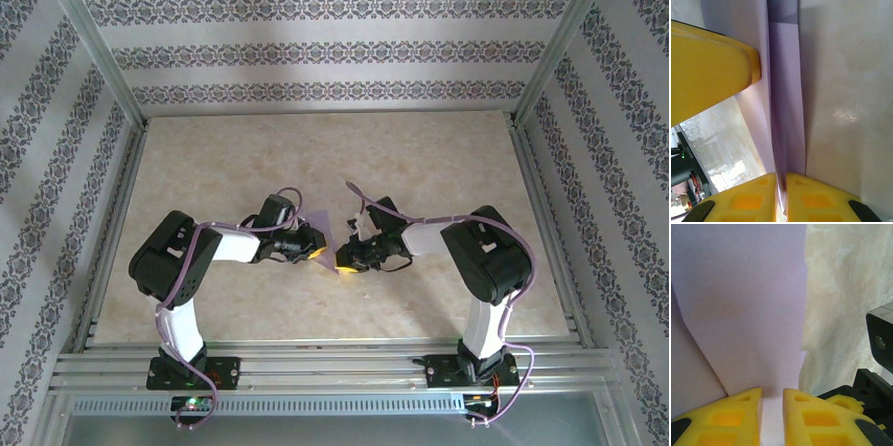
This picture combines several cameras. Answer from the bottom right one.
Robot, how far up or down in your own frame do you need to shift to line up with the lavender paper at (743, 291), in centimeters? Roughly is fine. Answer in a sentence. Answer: Jog 5 cm up.
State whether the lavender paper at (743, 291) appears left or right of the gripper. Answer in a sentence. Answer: I'd say left.
